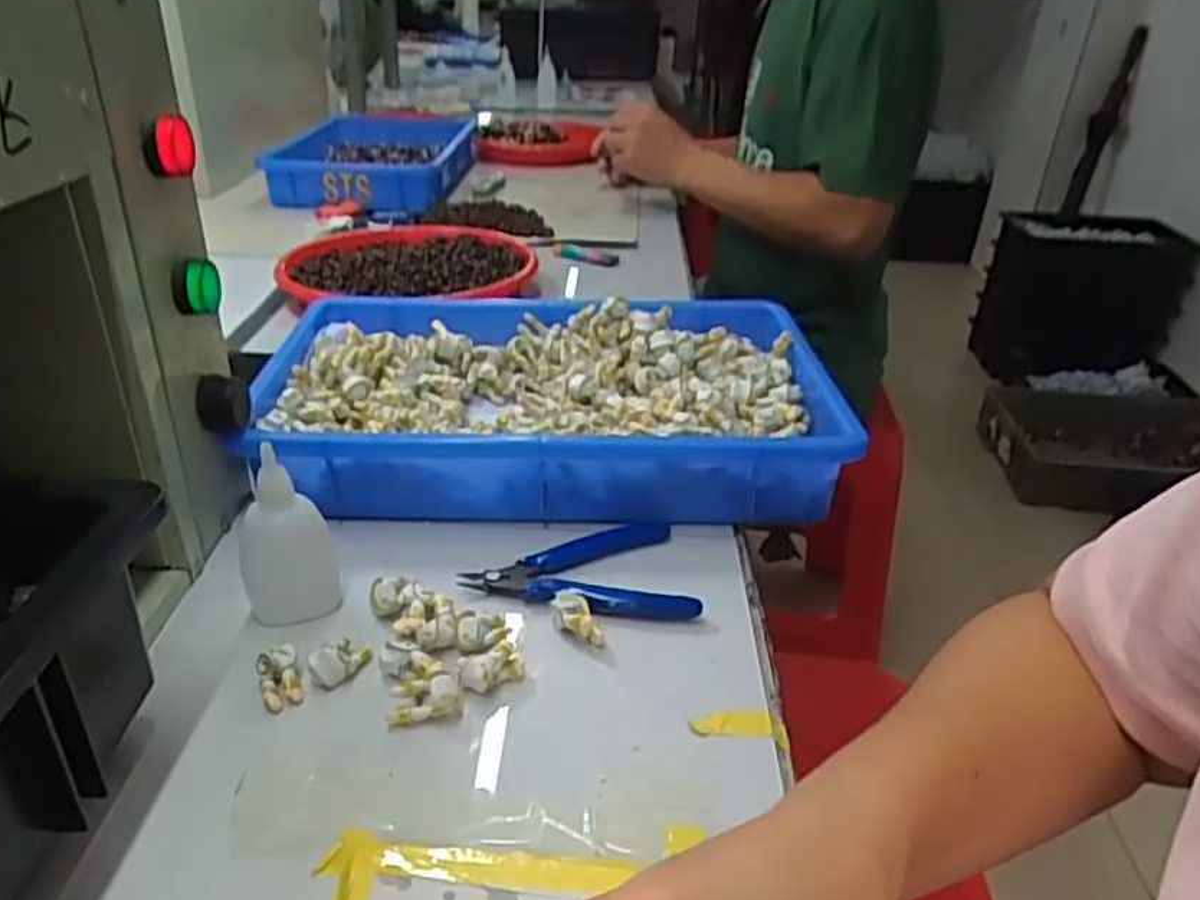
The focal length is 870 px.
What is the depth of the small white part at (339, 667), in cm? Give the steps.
Edges: (313, 680), (370, 648)
True size across the view ≈ 3.1 cm
Size in the image = √((370 - 313)² + (680 - 648)²) = 65 px
Depth = focal length × true size / size in the image = 870 × 3.1 / 65 = 41.5 cm
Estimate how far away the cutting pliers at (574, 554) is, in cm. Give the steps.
Edges: (458, 582), (702, 602)
True size across the view ≈ 13.3 cm
Size in the image = √((702 - 458)² + (602 - 582)²) = 245 px
Depth = focal length × true size / size in the image = 870 × 13.3 / 245 = 47.2 cm
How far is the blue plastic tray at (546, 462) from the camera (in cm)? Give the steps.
Edges: (226, 441), (866, 449)
True size across the view ≈ 44.3 cm
Size in the image = √((866 - 226)² + (449 - 441)²) = 640 px
Depth = focal length × true size / size in the image = 870 × 44.3 / 640 = 60.2 cm
